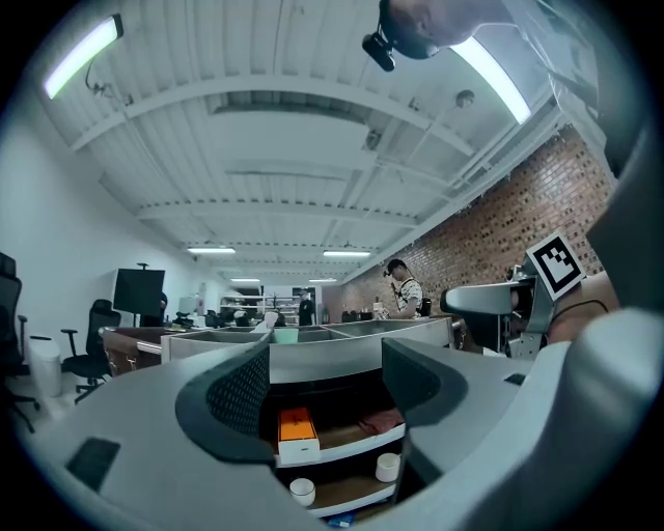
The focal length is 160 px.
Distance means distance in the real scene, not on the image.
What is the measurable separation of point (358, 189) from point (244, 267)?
394.8cm

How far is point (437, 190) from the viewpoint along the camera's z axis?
2.15 meters

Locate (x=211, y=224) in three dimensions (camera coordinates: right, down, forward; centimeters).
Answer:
(-259.7, -84.7, 290.3)

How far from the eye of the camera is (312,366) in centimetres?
28.6

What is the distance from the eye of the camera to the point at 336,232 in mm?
3777

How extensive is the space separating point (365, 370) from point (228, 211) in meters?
2.91

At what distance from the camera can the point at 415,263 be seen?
3.38 metres

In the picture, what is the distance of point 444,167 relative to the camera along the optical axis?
71.01 inches

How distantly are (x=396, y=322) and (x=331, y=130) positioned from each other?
1.55m

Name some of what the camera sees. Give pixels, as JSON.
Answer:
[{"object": "orange box", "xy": [297, 426]}]

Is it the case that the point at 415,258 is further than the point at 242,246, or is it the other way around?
the point at 242,246

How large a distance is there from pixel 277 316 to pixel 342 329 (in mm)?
2464

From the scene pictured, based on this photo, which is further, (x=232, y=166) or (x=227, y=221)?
(x=227, y=221)

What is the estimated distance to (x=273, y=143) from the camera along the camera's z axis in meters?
1.20

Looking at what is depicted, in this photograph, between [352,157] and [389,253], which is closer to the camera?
[352,157]

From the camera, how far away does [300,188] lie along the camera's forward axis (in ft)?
7.45

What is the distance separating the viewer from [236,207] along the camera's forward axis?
2347 millimetres

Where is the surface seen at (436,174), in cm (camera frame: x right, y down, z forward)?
(164.8, -137.1, 195.9)
